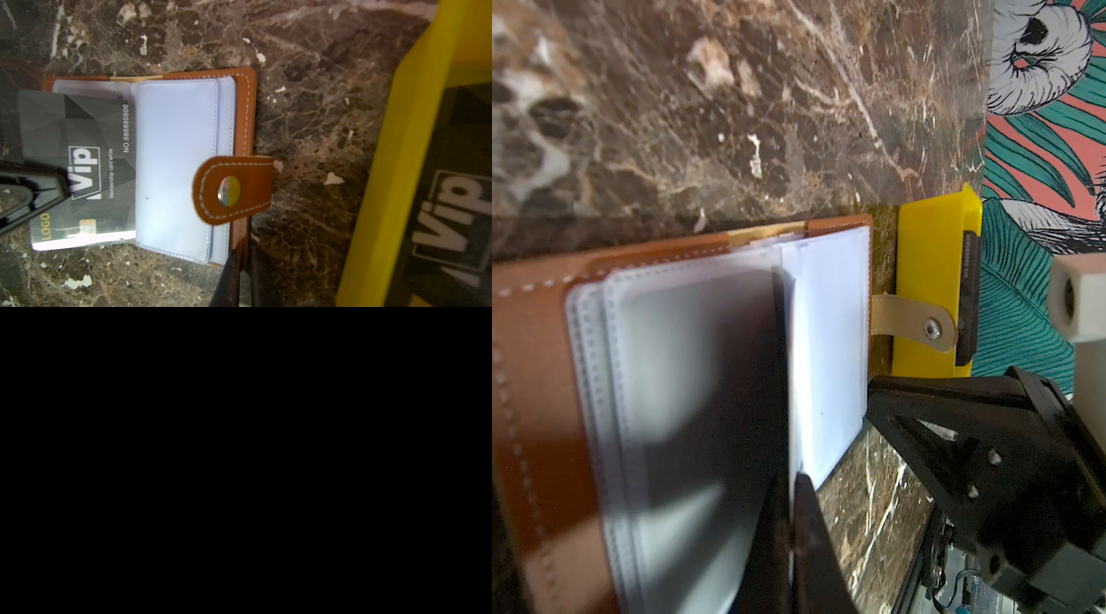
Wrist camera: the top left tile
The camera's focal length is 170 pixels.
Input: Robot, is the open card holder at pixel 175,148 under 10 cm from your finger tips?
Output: Yes.
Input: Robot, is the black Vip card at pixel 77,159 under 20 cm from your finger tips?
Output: Yes.
